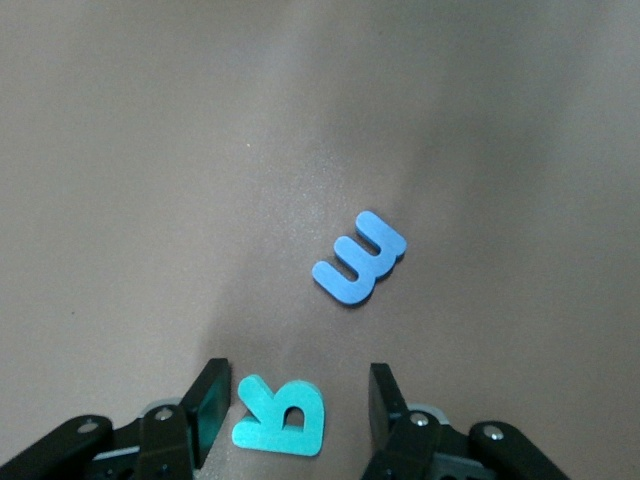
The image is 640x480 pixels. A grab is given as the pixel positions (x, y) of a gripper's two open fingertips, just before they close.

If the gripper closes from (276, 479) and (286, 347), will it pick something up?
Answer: Yes

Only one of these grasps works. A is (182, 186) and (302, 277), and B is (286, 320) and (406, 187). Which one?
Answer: B

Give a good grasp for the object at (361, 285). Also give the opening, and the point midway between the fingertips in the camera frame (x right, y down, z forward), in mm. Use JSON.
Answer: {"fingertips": [[317, 225], [403, 298]], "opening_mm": 47, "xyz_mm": [15, 7, 161]}

